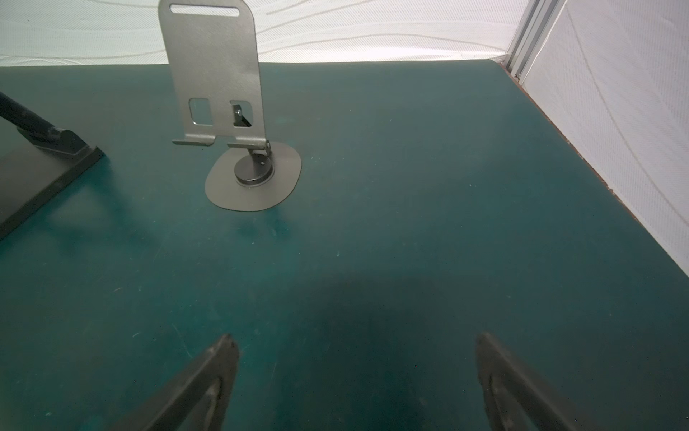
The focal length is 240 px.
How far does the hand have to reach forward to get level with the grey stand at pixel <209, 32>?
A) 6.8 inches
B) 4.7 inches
B) 4.7 inches

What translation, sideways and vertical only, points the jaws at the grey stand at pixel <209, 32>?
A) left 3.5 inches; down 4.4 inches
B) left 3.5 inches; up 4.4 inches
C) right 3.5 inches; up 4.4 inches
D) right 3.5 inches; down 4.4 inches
B) left 3.5 inches; up 4.4 inches

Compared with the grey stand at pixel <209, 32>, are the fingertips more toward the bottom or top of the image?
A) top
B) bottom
B) bottom

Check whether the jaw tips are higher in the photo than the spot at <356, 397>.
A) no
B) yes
B) yes

